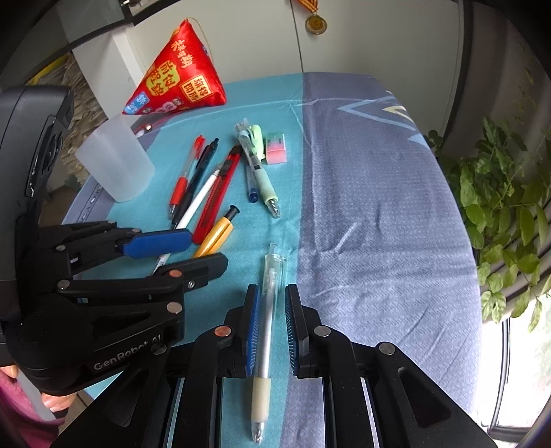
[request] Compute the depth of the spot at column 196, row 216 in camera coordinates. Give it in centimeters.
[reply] 18.3 centimeters
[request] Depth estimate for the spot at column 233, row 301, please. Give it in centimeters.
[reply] 13.7 centimeters
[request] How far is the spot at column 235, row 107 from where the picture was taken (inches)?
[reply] 11.5 inches
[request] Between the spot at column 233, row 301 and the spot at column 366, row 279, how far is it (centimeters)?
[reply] 8.9 centimeters
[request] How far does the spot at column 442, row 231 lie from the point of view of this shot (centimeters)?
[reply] 13.2 centimeters
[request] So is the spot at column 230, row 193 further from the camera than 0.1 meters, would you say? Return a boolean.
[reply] true
